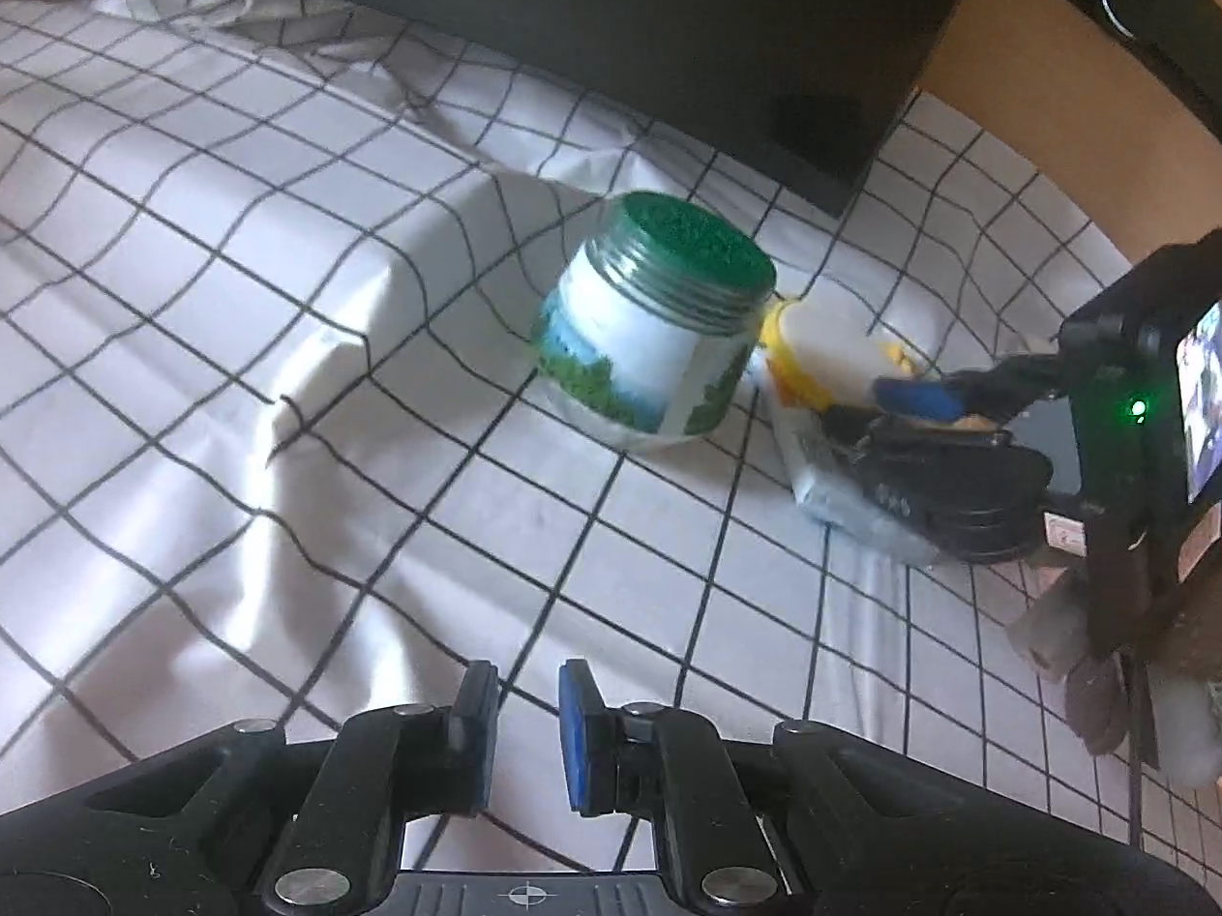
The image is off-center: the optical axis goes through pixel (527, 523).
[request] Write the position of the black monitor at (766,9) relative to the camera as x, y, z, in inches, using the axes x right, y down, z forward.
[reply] (4.7, -9.4, 11.4)
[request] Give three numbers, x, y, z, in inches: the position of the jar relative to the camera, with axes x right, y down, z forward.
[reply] (1.6, -2.1, 9.4)
